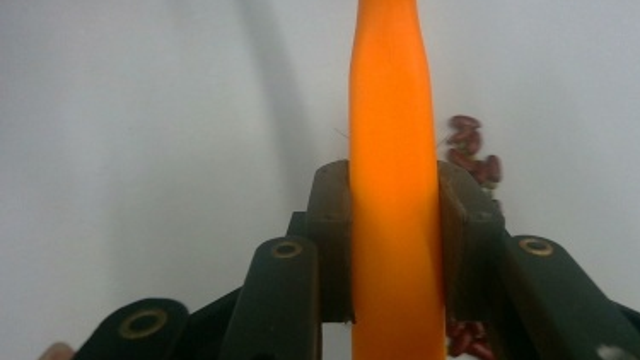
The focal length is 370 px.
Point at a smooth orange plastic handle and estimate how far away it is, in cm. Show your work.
Pixel: (398, 331)
Edges: (352, 196), (437, 195)
Span in the image = √((437 − 352)² + (196 − 195)²) = 85 px
Actual span ≈ 1.9 cm
Distance = focal length × actual span / span in the image = 370 × 1.9 / 85 = 8.3 cm
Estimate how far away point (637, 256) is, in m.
0.189
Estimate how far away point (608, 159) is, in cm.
20.3
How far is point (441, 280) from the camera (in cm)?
8.2
